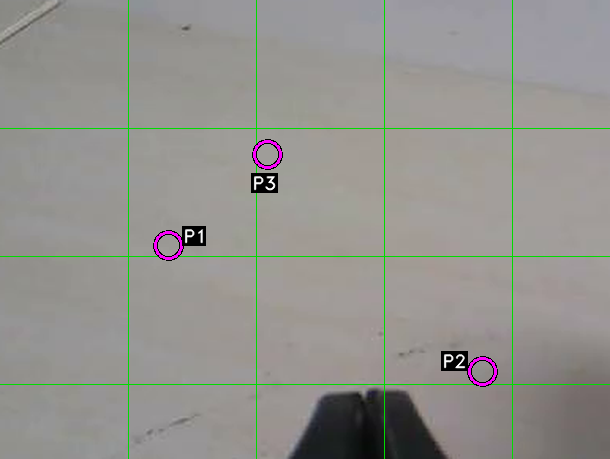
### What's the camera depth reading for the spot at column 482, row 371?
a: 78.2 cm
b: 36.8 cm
b

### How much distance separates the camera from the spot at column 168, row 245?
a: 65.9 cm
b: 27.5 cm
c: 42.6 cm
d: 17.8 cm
c

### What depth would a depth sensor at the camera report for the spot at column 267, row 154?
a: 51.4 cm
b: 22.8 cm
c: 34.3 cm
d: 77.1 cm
a

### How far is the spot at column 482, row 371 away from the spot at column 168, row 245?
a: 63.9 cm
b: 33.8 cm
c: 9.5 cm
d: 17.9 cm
d

